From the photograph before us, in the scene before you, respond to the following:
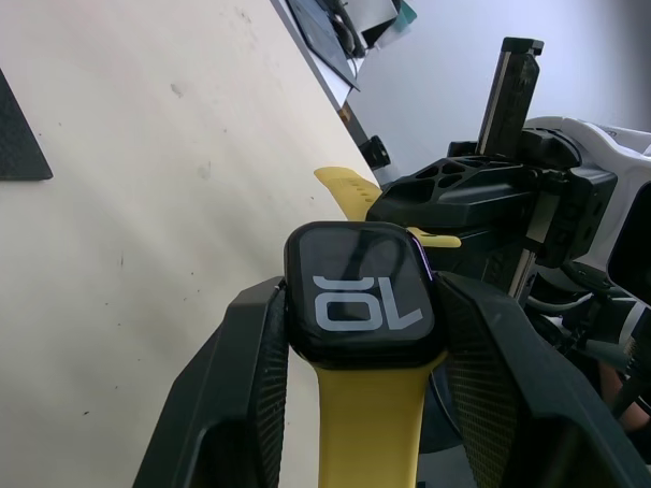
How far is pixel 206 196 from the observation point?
231 mm

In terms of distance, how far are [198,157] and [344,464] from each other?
0.19 m

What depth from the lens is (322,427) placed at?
3.64 inches

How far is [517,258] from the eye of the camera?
16.1cm

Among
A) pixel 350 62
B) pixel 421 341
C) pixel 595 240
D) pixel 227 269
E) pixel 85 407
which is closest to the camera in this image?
pixel 421 341

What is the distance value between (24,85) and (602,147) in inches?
8.60

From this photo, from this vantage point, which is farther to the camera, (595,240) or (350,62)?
(350,62)

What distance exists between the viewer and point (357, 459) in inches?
3.68

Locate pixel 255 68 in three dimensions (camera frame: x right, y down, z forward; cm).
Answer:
(-6.5, -16.0, 38.7)

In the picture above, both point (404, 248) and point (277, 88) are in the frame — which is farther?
point (277, 88)

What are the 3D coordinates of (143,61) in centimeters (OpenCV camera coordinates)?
(-10.0, -10.0, 23.3)

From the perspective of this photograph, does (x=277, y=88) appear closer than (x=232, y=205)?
No

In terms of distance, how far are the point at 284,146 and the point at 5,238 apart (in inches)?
10.25

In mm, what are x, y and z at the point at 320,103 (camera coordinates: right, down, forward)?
(-7, -181, 548)

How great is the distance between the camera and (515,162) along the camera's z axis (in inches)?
6.24

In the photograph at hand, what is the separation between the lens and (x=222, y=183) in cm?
25.2

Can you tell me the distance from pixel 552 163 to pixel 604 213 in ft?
0.09

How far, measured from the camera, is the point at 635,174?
0.15 meters

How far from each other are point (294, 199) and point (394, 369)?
259mm

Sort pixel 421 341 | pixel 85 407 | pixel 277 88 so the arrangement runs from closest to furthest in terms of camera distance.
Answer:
pixel 421 341 < pixel 85 407 < pixel 277 88

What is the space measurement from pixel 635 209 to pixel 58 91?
0.22m

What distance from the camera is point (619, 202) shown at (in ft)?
0.50

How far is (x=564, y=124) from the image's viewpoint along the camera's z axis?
0.17m
